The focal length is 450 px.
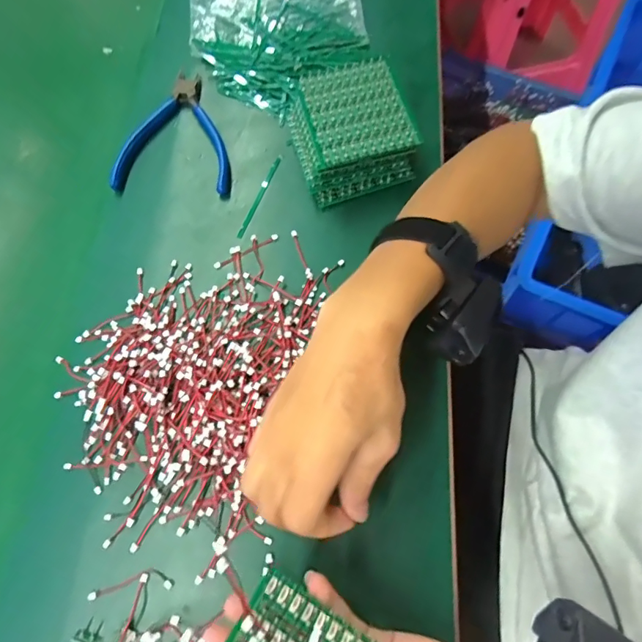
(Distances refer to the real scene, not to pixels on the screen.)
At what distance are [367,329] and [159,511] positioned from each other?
194 mm

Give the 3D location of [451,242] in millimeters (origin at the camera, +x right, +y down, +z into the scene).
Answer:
(81, -49, 281)

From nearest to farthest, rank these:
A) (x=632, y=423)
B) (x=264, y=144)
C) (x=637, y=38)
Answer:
(x=632, y=423), (x=264, y=144), (x=637, y=38)

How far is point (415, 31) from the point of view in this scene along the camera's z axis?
0.460 meters

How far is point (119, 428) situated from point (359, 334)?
0.642 feet

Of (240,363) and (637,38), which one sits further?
(637,38)

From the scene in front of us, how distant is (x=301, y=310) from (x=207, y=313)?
75 millimetres

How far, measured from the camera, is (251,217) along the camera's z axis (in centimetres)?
39.0

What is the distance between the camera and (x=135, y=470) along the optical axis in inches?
12.53

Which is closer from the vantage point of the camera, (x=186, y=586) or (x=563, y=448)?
(x=186, y=586)

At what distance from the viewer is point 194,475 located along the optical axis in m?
0.313

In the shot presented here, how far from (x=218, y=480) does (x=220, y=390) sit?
0.061 m

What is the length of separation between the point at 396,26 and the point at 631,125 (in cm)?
27.8

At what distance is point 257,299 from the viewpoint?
1.211 feet

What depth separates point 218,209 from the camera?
0.398 metres

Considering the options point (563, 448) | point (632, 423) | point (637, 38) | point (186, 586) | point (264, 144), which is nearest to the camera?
point (186, 586)

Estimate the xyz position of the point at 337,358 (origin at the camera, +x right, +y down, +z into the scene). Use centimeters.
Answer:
(0.9, 2.0, 24.2)

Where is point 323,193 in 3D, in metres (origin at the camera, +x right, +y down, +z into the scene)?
(0.002, -0.110, 0.388)

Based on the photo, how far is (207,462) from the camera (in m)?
0.310

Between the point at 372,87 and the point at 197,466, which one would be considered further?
the point at 372,87

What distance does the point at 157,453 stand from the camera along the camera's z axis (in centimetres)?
32.1

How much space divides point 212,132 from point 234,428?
0.273 metres

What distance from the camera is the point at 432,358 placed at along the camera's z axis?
31.5 cm
